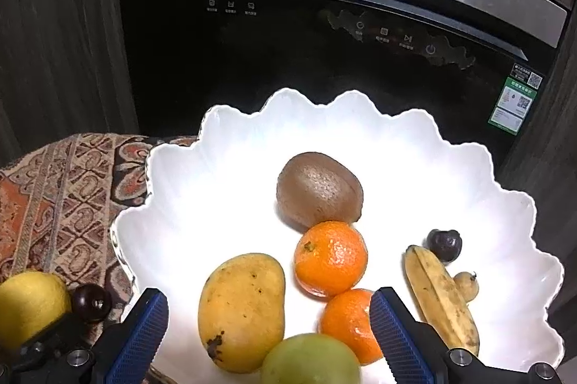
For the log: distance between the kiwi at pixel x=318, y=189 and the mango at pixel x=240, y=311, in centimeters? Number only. 9.6
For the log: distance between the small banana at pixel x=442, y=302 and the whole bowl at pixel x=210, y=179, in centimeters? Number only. 17.9
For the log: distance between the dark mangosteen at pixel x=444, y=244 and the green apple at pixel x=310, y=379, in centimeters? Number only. 15.1
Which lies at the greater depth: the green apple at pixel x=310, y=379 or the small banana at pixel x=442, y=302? small banana
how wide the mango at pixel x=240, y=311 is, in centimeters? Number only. 4.6
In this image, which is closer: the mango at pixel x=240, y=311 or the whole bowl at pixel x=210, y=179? mango
